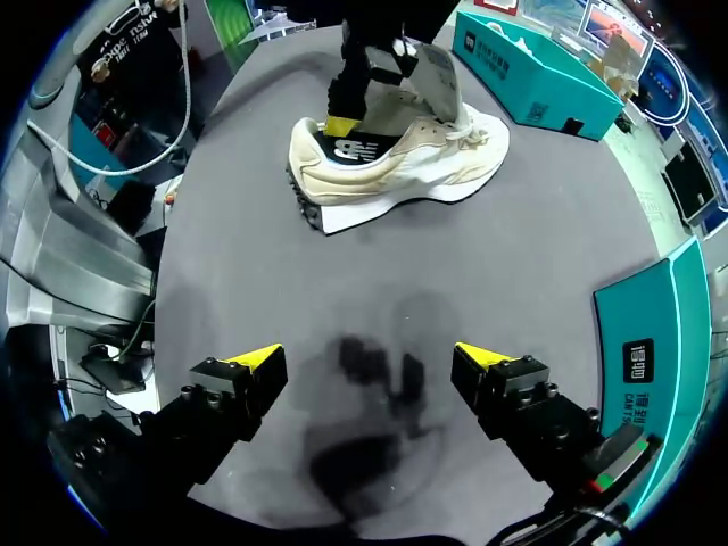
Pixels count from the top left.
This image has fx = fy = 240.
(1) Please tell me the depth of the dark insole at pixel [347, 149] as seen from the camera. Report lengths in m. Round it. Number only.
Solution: 0.21
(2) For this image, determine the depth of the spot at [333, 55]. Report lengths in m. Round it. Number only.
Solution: 0.45
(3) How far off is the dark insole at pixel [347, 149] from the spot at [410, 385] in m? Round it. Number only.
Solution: 0.23
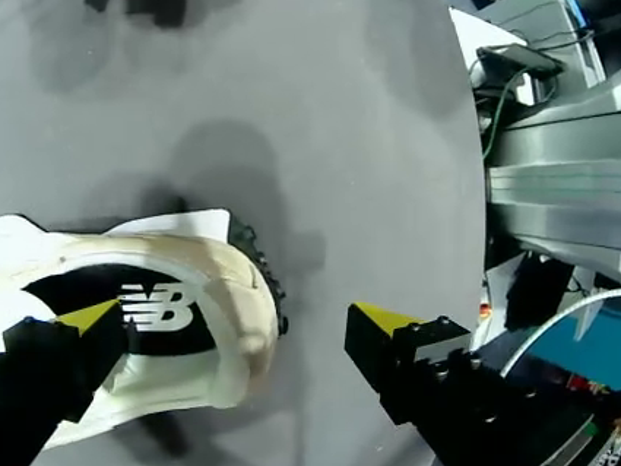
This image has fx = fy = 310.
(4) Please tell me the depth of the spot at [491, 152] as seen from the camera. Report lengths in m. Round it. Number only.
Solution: 0.59
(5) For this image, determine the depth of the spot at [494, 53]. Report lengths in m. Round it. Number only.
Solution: 0.55
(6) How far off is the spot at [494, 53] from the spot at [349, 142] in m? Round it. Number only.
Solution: 0.63
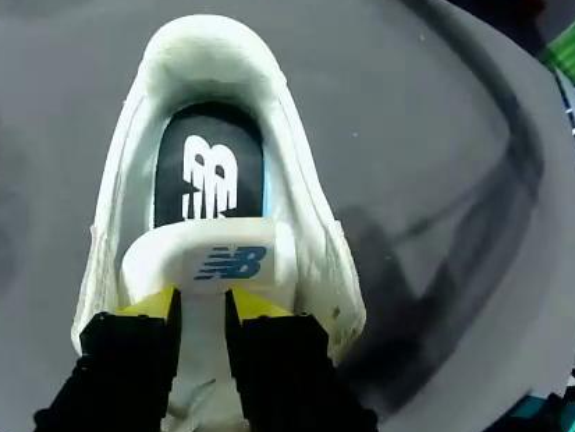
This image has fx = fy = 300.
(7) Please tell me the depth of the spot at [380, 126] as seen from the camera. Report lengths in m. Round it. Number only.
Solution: 0.24
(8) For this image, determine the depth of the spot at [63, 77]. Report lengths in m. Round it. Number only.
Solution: 0.17
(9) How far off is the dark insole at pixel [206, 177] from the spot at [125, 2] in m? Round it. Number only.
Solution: 0.21
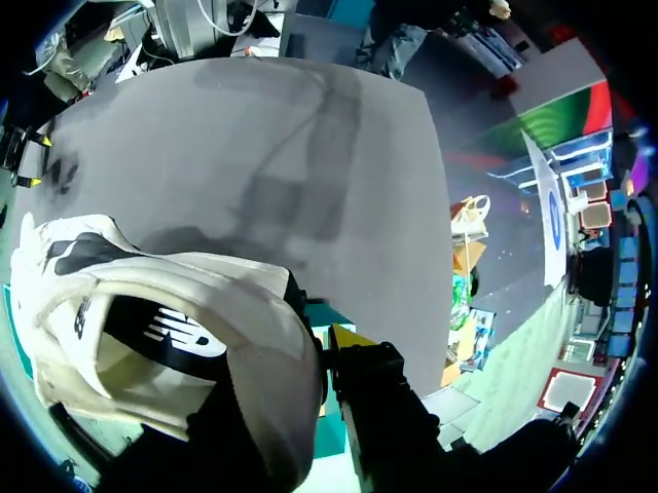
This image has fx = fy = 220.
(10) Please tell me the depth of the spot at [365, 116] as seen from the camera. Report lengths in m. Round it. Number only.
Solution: 0.47
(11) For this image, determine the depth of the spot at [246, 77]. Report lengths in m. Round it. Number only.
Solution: 0.40
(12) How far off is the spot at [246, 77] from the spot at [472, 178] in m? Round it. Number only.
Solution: 2.12
